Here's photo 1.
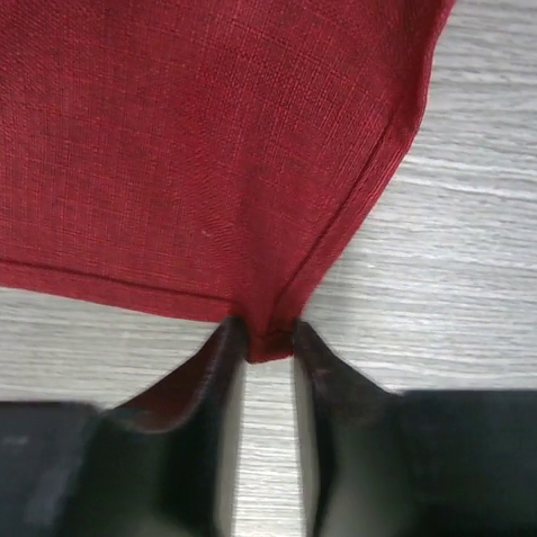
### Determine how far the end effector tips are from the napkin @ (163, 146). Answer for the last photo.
It's 6.6 centimetres.

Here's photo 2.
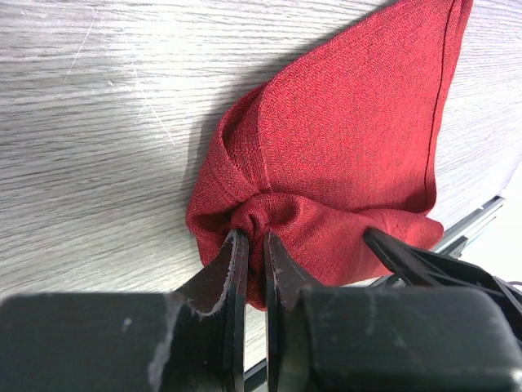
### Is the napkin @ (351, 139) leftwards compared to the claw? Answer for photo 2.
No.

